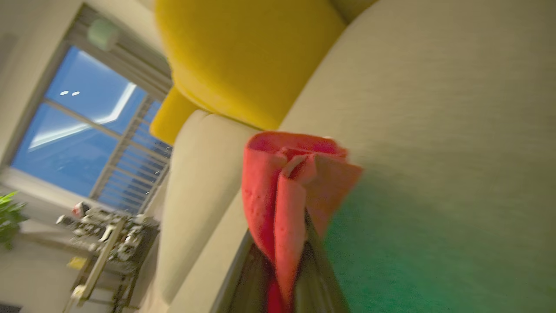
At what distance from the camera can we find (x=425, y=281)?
11.5 cm

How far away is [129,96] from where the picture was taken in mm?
2805

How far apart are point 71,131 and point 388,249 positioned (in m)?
3.754

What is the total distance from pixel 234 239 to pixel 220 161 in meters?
0.358

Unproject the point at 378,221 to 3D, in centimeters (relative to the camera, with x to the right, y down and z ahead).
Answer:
(7.0, 4.5, 14.9)

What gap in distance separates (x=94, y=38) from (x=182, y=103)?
117.8 cm

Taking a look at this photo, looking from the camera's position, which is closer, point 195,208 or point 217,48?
point 217,48

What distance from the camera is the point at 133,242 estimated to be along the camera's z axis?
2.334 m

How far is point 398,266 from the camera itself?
0.128 metres

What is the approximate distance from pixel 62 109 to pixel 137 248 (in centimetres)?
199.1

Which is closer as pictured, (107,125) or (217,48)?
(217,48)

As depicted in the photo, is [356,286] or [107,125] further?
[107,125]

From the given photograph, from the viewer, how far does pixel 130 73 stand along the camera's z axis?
2613 mm

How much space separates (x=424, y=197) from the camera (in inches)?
5.22

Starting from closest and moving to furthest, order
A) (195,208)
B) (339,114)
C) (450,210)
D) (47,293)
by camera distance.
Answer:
(450,210) < (339,114) < (195,208) < (47,293)

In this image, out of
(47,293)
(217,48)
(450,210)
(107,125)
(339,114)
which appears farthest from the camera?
(107,125)

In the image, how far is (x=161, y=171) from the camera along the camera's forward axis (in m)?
3.203

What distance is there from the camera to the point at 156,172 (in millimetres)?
3184

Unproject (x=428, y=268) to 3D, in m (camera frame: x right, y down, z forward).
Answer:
(0.083, 0.062, 0.116)

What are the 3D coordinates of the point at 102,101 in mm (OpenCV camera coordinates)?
(-2270, -699, 2713)

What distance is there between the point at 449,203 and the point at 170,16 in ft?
1.487

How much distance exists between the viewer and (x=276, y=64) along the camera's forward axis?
42.9cm

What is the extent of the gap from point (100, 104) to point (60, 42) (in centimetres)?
75.8
